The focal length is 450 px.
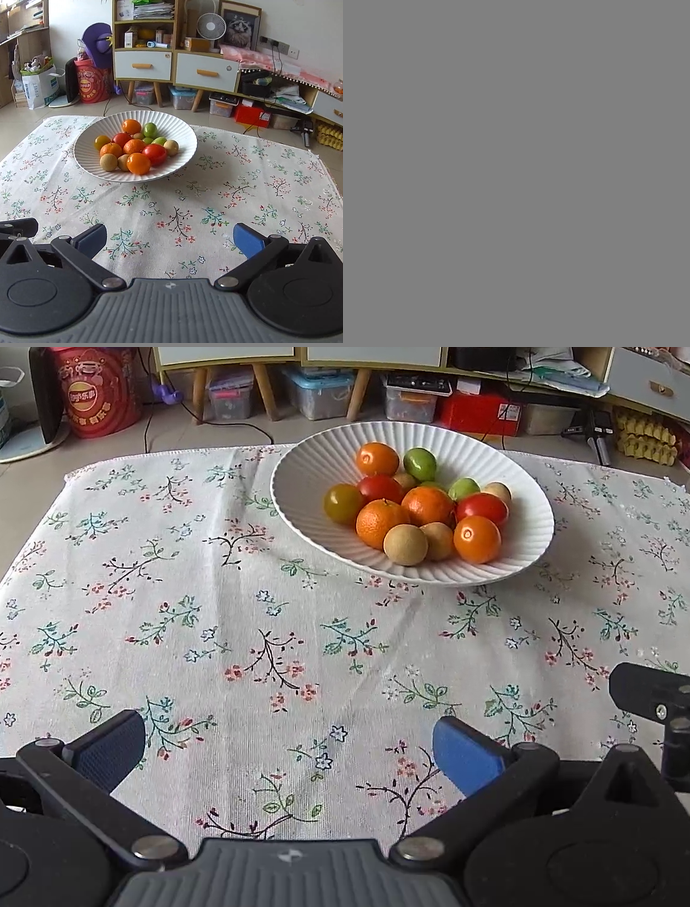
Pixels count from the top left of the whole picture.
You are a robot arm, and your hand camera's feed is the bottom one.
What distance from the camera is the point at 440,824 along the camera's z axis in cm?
6.8

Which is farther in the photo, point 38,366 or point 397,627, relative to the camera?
point 38,366

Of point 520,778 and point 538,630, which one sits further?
point 538,630

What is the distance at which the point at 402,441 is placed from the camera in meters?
0.372

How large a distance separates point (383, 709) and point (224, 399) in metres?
1.151

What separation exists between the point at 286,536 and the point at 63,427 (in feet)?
4.130

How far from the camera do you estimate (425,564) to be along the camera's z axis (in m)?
0.282

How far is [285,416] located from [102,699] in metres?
1.147

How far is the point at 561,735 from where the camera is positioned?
9.23 inches

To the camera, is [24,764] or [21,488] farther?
[21,488]

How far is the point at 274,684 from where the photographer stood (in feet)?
0.818

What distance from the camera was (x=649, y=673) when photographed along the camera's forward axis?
5.51 inches

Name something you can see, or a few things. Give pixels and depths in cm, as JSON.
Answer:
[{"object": "white ribbed bowl", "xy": [303, 502], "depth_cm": 30.6}, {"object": "floral tablecloth", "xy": [195, 635], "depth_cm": 26.6}, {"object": "red drum", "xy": [91, 387], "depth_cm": 99.5}]

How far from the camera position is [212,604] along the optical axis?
28.2 centimetres

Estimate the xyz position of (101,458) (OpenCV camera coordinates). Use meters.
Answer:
(-0.651, -0.462, 1.033)

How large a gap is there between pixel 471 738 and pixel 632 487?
48.1 centimetres

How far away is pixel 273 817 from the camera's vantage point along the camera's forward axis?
0.655ft

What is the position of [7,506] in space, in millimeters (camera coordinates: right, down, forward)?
(-872, -315, 903)
